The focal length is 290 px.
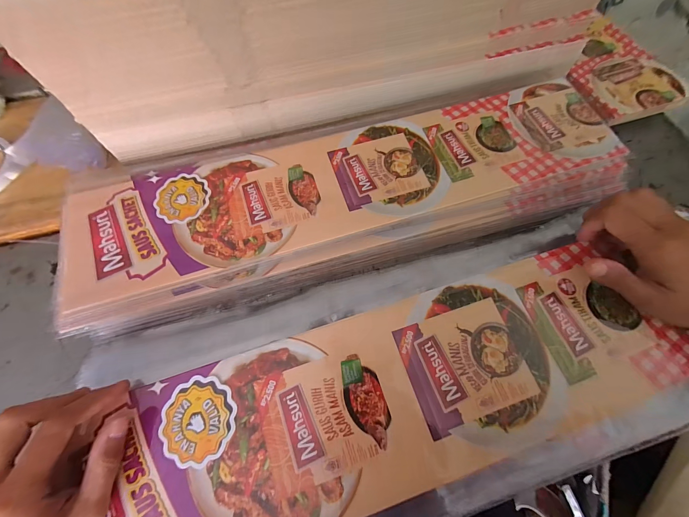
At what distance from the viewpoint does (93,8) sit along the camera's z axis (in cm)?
20.2

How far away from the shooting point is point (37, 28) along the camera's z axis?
0.203 meters

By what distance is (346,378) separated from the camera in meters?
0.214

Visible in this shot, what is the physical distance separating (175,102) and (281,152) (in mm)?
107

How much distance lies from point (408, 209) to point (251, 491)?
0.830ft

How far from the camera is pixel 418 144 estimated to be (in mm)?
313

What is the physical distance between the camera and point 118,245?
10.44 inches

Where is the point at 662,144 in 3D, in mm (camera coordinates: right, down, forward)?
(401, -144, 366)

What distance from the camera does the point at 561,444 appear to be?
0.199 m

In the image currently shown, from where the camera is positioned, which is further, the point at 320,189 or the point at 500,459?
the point at 320,189

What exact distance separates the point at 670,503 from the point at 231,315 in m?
0.782

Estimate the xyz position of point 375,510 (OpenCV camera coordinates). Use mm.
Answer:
(20, 161, 186)

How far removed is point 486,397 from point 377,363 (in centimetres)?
8.1

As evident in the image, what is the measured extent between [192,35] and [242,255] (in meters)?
0.184

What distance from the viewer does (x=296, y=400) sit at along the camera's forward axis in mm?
210

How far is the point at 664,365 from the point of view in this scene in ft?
0.714

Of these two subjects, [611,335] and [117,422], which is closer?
[117,422]

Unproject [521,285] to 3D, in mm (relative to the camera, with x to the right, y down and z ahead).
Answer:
(146, 22, 240)

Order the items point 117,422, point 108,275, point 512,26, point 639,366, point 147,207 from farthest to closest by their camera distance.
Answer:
point 512,26 > point 147,207 > point 108,275 > point 639,366 > point 117,422

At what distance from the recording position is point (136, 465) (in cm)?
19.7

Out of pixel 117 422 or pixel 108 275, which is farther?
pixel 108 275

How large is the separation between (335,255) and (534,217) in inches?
8.48

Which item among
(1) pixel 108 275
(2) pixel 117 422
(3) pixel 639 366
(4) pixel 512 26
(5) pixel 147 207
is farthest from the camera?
(4) pixel 512 26
